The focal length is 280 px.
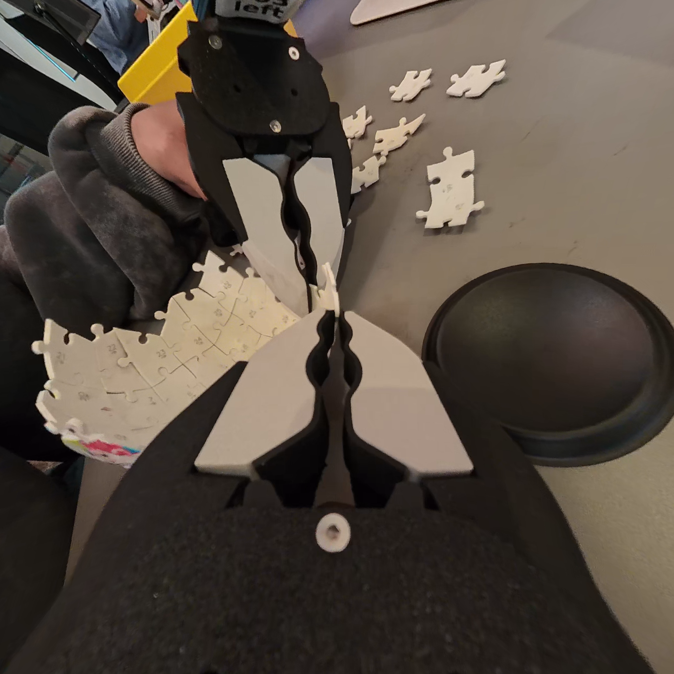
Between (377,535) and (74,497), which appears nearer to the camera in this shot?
(377,535)

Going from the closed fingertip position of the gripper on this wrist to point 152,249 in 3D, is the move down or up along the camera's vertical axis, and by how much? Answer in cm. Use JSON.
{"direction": "up", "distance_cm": 6.7}

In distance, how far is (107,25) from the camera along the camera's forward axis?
141.1cm

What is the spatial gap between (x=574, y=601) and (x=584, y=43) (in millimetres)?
278

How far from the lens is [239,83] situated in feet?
0.47

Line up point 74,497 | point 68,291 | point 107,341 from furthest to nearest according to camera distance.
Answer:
1. point 74,497
2. point 68,291
3. point 107,341

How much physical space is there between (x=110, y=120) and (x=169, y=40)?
314mm

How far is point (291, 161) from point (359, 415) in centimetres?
16.9

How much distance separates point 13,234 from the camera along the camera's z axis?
9.63 inches

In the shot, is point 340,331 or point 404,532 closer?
point 404,532

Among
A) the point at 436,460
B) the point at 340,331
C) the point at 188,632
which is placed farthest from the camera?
the point at 340,331

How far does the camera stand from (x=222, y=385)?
0.276 ft

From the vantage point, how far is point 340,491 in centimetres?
14.4

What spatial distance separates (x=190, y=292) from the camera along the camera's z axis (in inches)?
7.68

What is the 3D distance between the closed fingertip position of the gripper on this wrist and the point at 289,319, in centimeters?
5.5

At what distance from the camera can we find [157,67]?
41.1cm

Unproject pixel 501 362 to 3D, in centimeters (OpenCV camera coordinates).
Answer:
(6.9, 1.1, 11.9)

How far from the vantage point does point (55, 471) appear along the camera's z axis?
368mm

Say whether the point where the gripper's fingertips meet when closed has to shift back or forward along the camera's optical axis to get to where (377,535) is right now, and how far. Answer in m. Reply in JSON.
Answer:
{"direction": "back", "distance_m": 0.094}

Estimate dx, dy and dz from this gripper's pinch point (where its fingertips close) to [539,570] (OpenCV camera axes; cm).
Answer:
(3.5, 5.0, -9.5)

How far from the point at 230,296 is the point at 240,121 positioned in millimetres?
97

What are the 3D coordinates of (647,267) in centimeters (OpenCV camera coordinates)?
(12.8, -2.9, 11.7)

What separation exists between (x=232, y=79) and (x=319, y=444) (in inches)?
6.98

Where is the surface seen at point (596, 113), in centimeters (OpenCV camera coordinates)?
(14.0, -12.0, 15.2)

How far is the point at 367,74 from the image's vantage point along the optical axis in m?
0.28

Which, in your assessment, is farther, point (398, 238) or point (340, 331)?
point (398, 238)

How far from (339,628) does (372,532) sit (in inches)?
0.52
